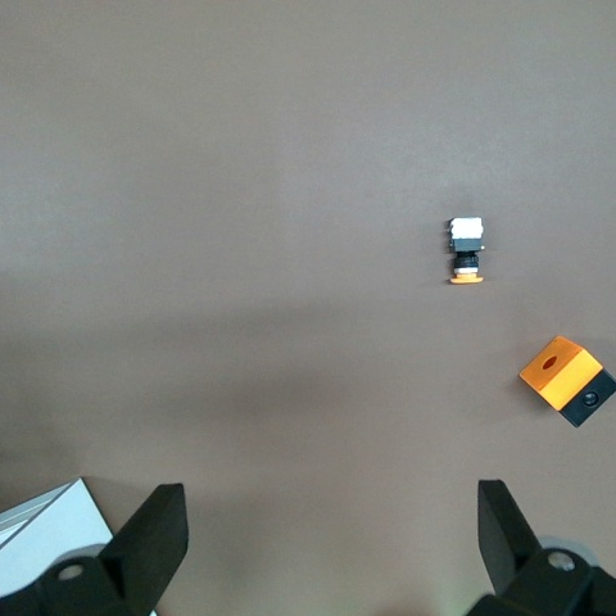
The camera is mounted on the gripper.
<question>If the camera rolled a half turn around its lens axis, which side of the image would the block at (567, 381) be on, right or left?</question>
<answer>left</answer>
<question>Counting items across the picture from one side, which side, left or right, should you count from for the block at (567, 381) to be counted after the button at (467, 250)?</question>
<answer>left</answer>
